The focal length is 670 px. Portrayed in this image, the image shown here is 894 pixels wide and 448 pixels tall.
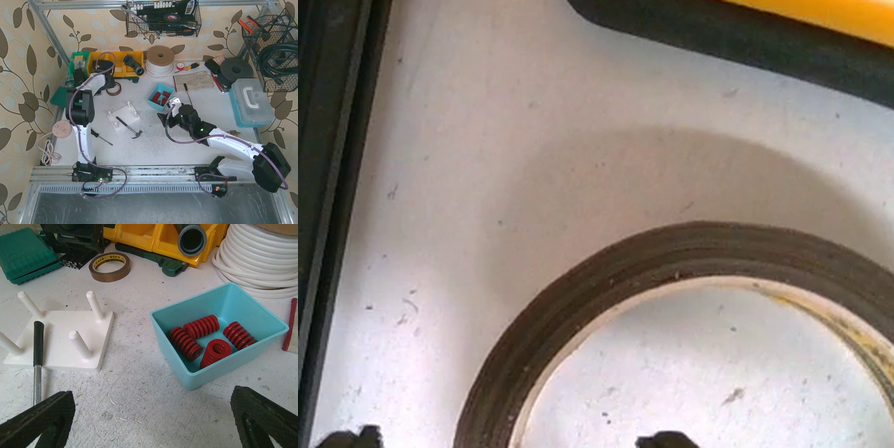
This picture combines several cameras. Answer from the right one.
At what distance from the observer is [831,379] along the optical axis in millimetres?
141

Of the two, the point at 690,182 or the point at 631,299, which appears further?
the point at 690,182

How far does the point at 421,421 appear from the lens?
5.32 inches

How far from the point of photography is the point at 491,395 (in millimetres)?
118

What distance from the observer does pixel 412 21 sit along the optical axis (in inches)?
5.58

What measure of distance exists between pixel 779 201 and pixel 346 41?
0.303 feet

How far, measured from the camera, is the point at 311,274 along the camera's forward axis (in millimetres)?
122

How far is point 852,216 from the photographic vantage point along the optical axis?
0.471 feet

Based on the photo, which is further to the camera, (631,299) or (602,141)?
(602,141)

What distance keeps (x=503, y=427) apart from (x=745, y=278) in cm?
5.1

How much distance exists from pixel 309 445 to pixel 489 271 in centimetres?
5.3

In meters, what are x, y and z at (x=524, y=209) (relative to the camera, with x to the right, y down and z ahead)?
(-0.015, -0.003, 0.140)

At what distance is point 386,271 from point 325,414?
33 mm

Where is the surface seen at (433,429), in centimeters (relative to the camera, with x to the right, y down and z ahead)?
(-3.4, 4.3, 13.5)

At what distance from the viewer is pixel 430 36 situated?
0.142 meters

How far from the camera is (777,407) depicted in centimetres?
14.0

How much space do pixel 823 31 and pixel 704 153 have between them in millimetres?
31

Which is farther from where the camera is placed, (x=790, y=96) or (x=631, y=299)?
(x=790, y=96)

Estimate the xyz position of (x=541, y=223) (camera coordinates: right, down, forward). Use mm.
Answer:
(-12, 0, 140)

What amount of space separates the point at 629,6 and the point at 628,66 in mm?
16

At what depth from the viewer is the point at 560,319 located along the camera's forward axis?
0.120 meters
